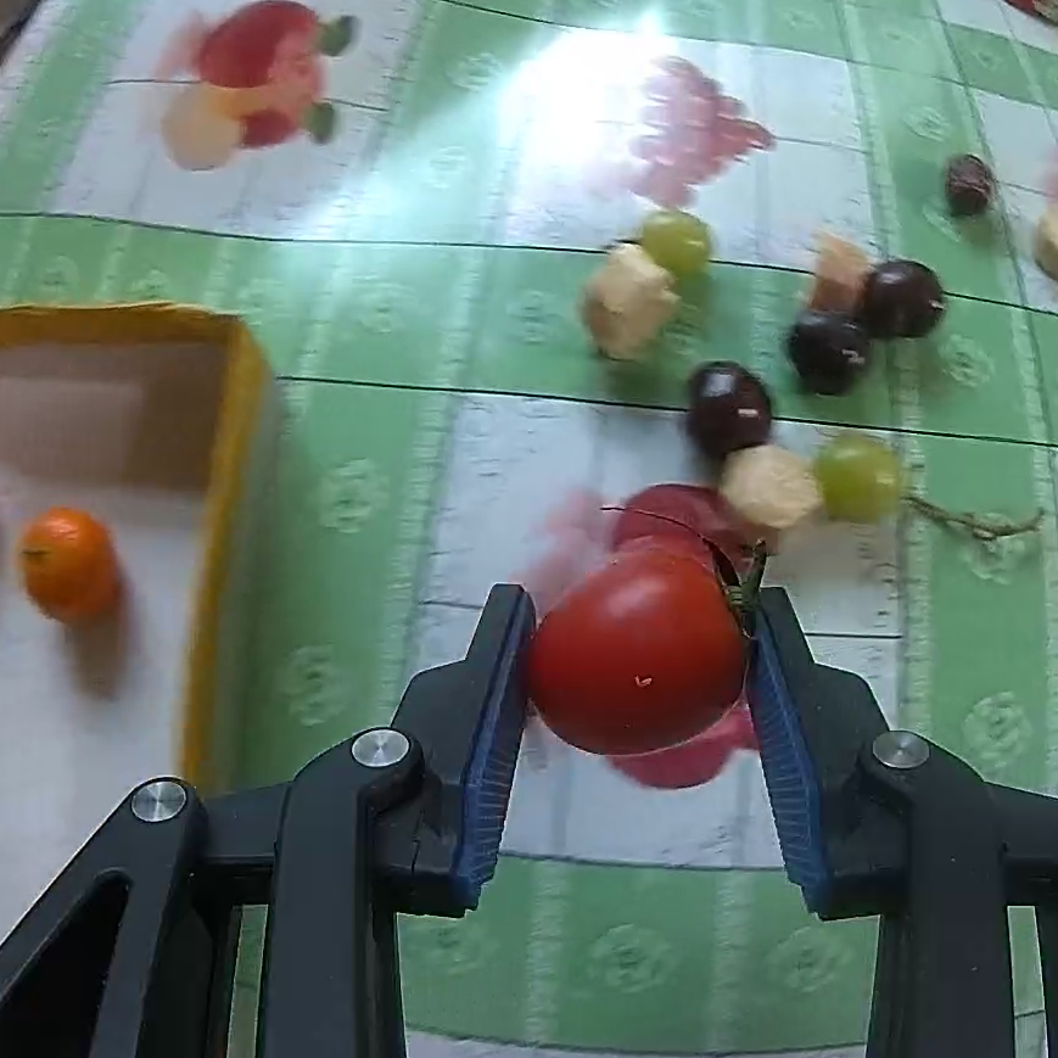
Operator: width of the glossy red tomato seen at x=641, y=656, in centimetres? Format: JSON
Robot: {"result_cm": 3.4}
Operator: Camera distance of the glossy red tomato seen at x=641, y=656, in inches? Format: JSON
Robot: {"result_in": 4.1}
